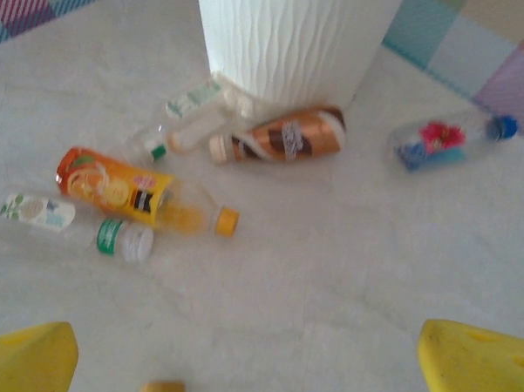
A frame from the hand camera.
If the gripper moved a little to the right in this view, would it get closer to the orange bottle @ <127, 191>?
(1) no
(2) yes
1
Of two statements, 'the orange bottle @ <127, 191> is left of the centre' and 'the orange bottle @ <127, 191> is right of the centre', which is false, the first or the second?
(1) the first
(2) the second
2
